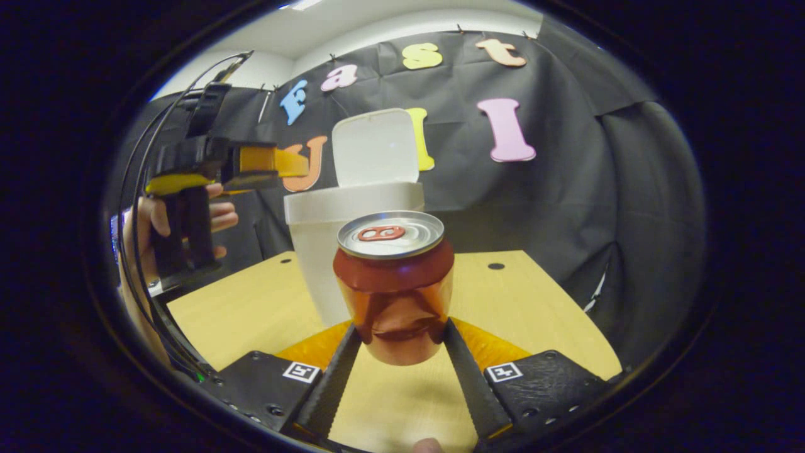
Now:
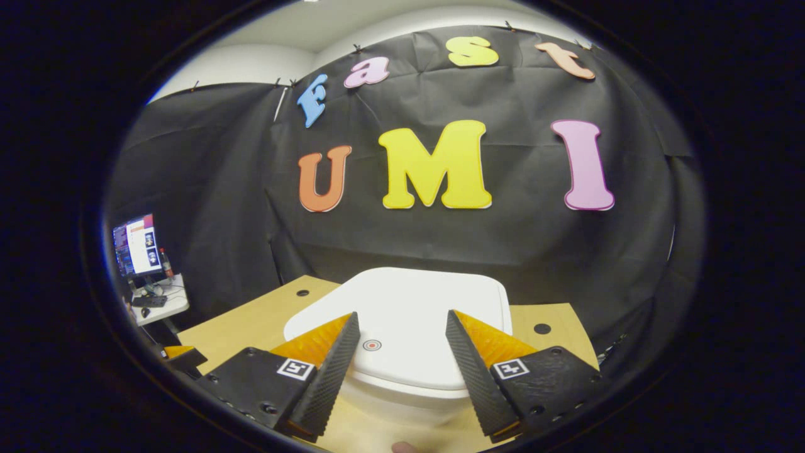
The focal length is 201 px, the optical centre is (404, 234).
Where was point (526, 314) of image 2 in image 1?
[478, 257]
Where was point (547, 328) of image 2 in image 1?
[501, 266]
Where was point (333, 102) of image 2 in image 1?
[311, 103]
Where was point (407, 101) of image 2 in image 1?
[369, 99]
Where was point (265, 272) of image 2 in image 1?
[251, 254]
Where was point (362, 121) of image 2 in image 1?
[335, 116]
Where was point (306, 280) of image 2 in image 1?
[287, 254]
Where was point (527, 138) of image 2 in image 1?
[460, 116]
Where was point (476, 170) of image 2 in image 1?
[420, 143]
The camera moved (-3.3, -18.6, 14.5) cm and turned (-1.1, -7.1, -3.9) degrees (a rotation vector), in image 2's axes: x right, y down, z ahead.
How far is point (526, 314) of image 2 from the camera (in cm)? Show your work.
Match in image 1: (478, 257)
Lens distortion: too large to triangulate
Depth by eye: about 49.1 cm
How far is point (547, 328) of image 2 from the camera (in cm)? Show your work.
Match in image 1: (501, 266)
Lens distortion: too large to triangulate
Depth by eye: about 40.1 cm
